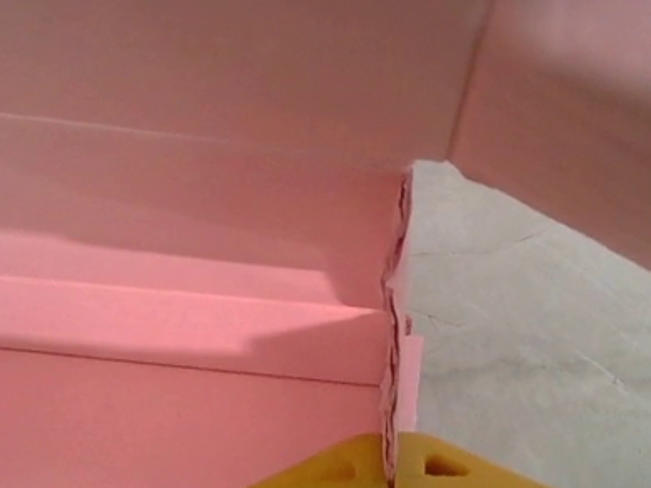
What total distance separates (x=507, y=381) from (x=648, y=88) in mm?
141

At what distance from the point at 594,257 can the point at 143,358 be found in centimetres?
14.3

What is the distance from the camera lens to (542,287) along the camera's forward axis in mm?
206

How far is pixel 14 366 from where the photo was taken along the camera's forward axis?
0.659 feet

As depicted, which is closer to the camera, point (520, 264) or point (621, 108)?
point (621, 108)

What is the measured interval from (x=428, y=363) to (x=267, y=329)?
2.23 inches

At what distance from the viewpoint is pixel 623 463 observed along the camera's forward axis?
0.586 feet

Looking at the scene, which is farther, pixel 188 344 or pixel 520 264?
pixel 520 264

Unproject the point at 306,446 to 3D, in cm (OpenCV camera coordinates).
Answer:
(-0.5, 5.6, 18.5)

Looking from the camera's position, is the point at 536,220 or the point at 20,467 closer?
the point at 20,467

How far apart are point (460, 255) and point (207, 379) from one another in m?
0.088

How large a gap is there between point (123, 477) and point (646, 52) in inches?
6.72

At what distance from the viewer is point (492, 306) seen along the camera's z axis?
8.04 inches

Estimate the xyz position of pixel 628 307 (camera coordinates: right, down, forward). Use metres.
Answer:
(0.095, 0.020, 0.200)

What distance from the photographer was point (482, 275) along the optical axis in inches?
8.26

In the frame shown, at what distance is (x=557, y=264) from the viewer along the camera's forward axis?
210 mm

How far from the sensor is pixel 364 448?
3.38 inches

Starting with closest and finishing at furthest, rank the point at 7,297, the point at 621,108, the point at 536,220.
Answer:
the point at 621,108 < the point at 7,297 < the point at 536,220

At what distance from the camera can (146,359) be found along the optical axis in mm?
194

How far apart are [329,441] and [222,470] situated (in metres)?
0.030

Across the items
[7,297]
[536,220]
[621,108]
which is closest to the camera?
[621,108]

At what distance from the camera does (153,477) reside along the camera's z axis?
0.184 m

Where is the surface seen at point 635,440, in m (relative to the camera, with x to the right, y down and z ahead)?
(0.088, 0.056, 0.181)
